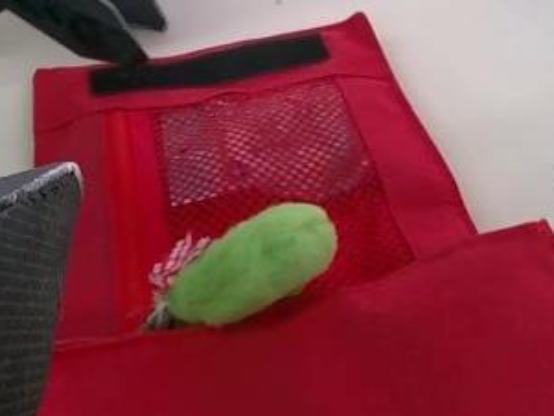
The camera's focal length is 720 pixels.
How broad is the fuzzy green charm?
about 1.0 inches

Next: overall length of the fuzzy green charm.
about 2.5 inches

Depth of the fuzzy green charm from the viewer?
about 8.7 inches

